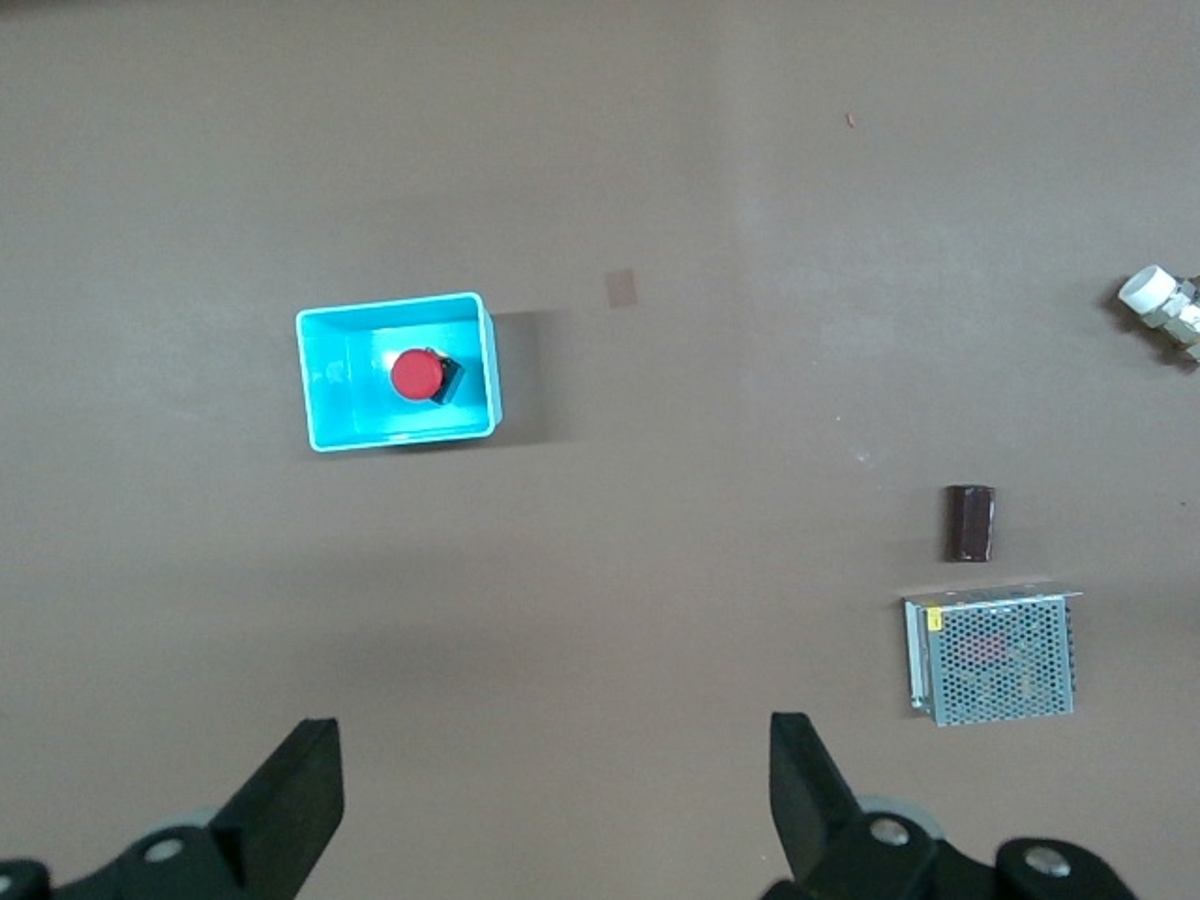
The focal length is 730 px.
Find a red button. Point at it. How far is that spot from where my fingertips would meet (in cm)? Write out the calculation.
Where the fingertips would meet: pixel (560, 732), depth ~ 16.4 cm
Red button: pixel (419, 374), depth ~ 53.4 cm
Ahead = object depth - fingertip depth = 53.4 - 16.4 = 37.0 cm
Right of the fingertips ~ -12.7 cm
Down from the fingertips ~ -12.4 cm
Distance = sqrt(ahead**2 + right**2 + down**2) = sqrt(37.0**2 + (-12.7)**2 + (-12.4)**2) = 41.0 cm
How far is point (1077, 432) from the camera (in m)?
0.594
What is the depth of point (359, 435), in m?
0.610
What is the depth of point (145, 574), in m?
0.635
